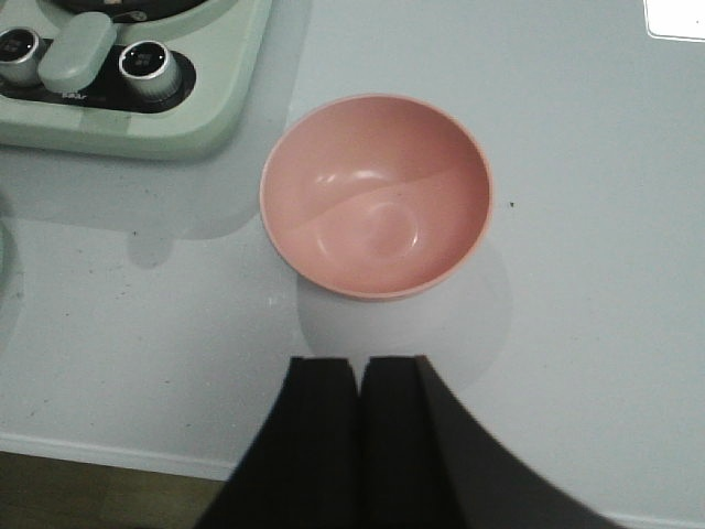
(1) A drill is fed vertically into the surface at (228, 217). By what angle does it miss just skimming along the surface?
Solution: 90°.
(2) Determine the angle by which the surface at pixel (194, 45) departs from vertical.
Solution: 88°.
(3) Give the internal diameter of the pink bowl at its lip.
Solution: 125 millimetres.
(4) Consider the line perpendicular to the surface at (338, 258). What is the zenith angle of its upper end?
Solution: 23°.
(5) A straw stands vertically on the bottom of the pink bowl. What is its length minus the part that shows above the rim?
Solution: 49 millimetres.
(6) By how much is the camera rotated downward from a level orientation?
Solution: 68°.
